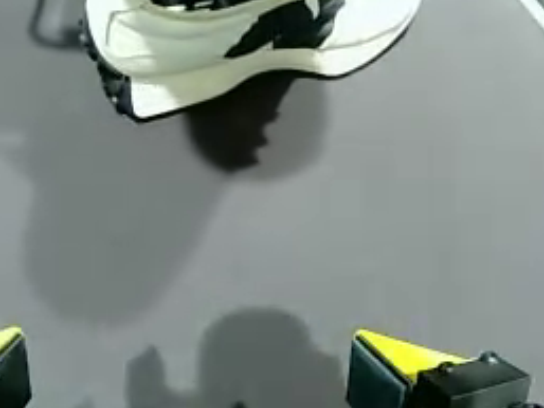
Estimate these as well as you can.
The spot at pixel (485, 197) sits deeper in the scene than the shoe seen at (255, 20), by 5.8 cm.
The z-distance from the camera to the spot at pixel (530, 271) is 30.9 cm.
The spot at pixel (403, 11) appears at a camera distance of 33.4 cm.
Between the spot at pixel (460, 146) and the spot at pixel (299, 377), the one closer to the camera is the spot at pixel (299, 377).
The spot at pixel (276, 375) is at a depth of 26.4 cm.
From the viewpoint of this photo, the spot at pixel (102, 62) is 28.4 cm away.
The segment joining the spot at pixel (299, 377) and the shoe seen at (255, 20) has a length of 22.7 cm.
